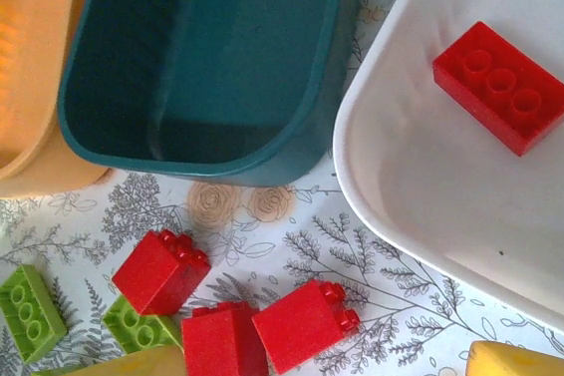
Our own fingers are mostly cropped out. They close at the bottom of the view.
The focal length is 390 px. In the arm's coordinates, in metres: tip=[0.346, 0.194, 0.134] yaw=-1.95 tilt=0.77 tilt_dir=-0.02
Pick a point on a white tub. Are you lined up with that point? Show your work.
White tub: pixel (419, 204)
Where the gripper would land, going straight down: (397, 341)
Error right in the image ≈ 0.018 m
Error up in the image ≈ 0.069 m
Image right, in the arm's axes = (cos(yaw), sin(yaw)) = (cos(-1.95), sin(-1.95)) = (-0.370, -0.929)
Image up, in the arm's axes = (-sin(yaw), cos(yaw)) = (0.929, -0.370)
Move = error right × image right + error up × image up = 0.018 × (-0.370, -0.929) + 0.069 × (0.929, -0.370) = (0.057, -0.042) m
Goal = tip + move = (0.346, 0.194) + (0.057, -0.042) = (0.403, 0.152) m
Distance to move = √(0.057² + (-0.042)²) = 0.071 m
Lined up (within 0.02 m)? 0.071 ≥ 0.02, so no
